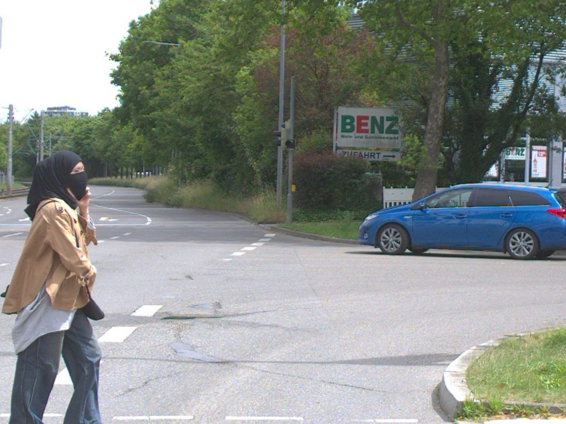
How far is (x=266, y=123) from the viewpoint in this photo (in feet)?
195

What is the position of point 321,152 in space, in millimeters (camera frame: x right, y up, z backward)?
(1220, 1856, -55174)

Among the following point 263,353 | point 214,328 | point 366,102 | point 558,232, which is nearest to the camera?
point 263,353

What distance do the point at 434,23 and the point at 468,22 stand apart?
2.96m

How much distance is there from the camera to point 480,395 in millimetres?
11376

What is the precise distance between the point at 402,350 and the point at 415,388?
8.47 feet

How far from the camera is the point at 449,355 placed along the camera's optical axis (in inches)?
595

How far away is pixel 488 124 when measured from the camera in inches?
2117

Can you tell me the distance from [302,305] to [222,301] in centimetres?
98

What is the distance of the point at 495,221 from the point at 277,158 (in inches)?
996

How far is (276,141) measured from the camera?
5947 centimetres

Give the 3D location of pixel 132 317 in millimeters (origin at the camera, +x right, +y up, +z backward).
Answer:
(-1569, -1094, -18395)

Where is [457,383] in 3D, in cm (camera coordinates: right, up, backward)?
(123, -120, -1241)

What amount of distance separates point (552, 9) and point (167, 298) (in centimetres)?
2381

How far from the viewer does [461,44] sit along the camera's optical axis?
154ft

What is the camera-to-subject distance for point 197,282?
82.0ft

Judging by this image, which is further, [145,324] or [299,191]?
[299,191]

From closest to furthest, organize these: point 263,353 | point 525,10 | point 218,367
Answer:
point 218,367 < point 263,353 < point 525,10

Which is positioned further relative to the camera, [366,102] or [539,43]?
[366,102]

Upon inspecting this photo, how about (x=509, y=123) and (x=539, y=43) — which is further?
(x=509, y=123)

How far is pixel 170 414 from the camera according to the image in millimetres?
11358

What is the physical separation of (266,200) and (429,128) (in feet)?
42.5

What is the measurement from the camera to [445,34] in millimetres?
46465
